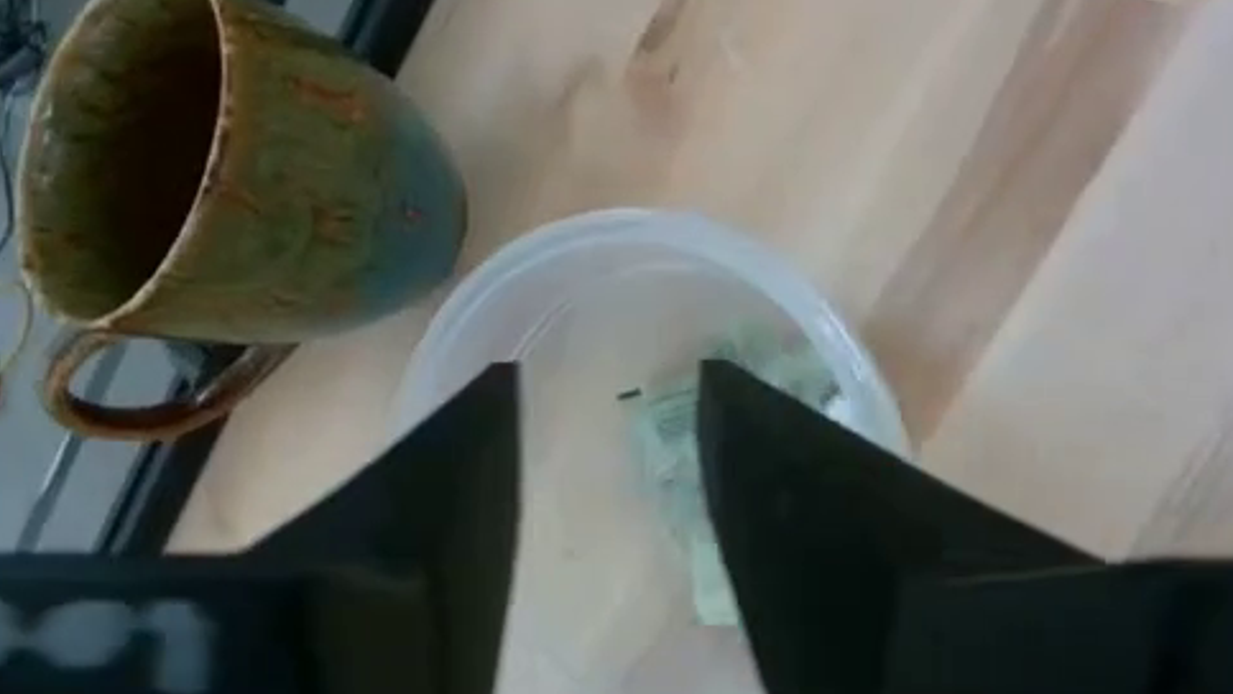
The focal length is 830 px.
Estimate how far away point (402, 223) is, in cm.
24.3
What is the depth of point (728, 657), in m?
0.220
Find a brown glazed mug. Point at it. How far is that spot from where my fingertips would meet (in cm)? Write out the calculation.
Where the fingertips would meet: pixel (617, 400), depth: about 11.0 cm
Brown glazed mug: pixel (241, 195), depth: about 19.4 cm
Ahead = object depth - fingertip depth = 19.4 - 11.0 = 8.4 cm
Right of the fingertips: about -8.0 cm
Down from the fingertips: about -3.3 cm
Distance = sqrt(ahead^2 + right^2 + down^2) = sqrt(8.4^2 + (-8.0)^2 + (-3.3)^2) = 12.1 cm
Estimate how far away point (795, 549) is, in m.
0.075
